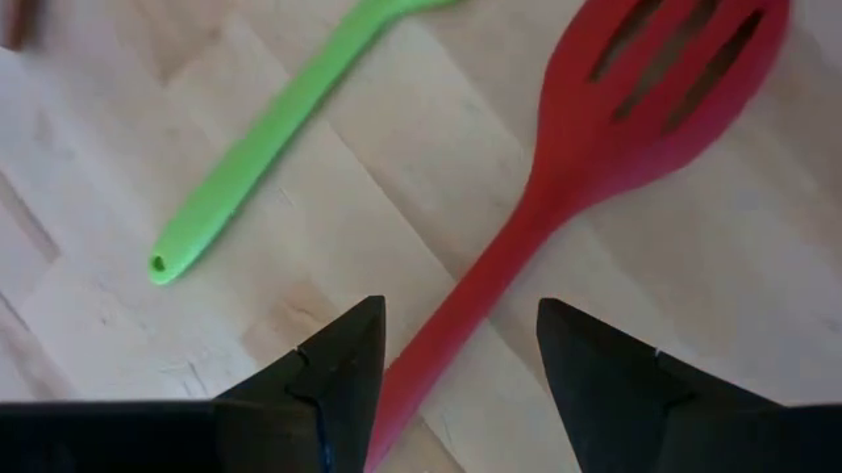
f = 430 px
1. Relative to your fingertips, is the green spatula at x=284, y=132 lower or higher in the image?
Higher
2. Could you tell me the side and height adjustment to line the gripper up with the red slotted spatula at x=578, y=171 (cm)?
Right: 4cm, up: 3cm
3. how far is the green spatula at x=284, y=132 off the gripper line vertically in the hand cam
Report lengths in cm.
Up: 4cm
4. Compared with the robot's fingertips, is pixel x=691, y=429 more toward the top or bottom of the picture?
Bottom
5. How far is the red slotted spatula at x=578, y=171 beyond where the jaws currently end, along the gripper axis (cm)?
4cm
